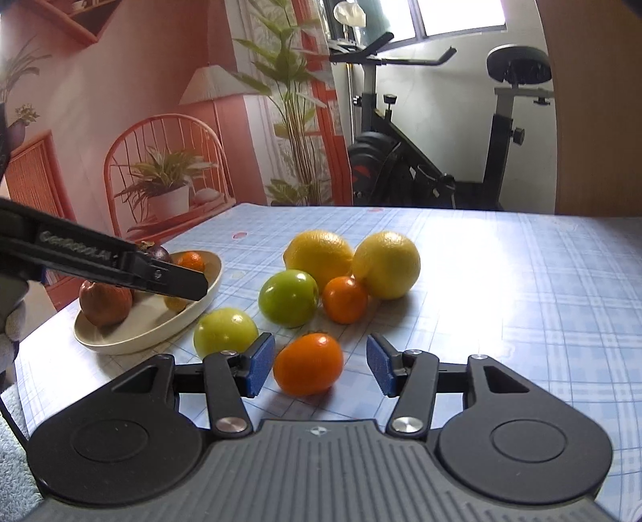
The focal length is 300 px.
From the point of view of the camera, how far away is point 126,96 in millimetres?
678

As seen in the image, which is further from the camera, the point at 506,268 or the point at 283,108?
the point at 283,108

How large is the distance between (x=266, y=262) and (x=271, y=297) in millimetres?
149

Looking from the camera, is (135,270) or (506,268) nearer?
(135,270)

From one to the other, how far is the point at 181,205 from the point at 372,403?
3.022ft

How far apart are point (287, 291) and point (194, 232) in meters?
0.41

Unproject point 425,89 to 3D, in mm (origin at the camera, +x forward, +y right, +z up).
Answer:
(1161, 496, 819)

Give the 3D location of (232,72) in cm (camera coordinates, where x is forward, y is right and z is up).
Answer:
(84.4, -29.7, 66.2)

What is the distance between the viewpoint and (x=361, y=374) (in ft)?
0.61

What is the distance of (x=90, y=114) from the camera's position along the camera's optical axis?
0.63m

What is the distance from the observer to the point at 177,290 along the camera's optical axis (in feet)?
0.54

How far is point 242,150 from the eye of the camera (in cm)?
96.5

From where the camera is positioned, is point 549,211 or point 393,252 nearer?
point 393,252

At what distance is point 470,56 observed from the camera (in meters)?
0.90

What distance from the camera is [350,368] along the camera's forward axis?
0.630 ft

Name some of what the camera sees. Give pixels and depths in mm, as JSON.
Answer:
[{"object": "yellow-green fruit", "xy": [225, 333], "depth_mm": 194}]

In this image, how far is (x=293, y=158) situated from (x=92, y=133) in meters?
0.73

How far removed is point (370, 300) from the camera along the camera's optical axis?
0.26 metres
